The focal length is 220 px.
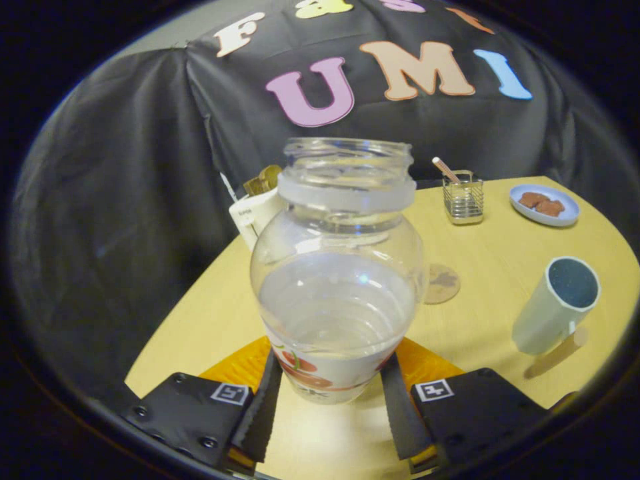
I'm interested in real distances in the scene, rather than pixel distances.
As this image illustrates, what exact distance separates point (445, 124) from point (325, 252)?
0.766 meters

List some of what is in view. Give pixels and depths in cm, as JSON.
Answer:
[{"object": "bottle", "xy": [339, 280], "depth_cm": 6.6}, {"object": "bench", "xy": [489, 267], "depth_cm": 25.6}, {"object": "white box", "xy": [254, 215], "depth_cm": 38.4}]

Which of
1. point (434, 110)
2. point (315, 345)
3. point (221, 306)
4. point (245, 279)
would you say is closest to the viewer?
point (315, 345)

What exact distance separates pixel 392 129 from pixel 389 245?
71.5 cm

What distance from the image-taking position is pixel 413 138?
1.978 feet

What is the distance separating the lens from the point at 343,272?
0.216ft

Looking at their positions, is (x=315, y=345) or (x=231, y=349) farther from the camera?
(x=231, y=349)

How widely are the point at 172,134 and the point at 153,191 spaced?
260 millimetres

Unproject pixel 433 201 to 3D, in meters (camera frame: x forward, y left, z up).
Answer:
(0.504, -0.292, 0.119)

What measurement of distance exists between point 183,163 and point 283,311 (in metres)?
0.806

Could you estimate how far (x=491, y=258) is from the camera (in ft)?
0.886

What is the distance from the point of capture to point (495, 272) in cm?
24.0

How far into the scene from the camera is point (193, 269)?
65.0cm

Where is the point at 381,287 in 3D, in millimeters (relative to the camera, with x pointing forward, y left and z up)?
(66, -19, -17)

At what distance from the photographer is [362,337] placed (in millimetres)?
68

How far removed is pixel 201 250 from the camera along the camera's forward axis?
68.3 centimetres

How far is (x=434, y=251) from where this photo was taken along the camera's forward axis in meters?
0.337

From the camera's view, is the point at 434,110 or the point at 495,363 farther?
the point at 434,110
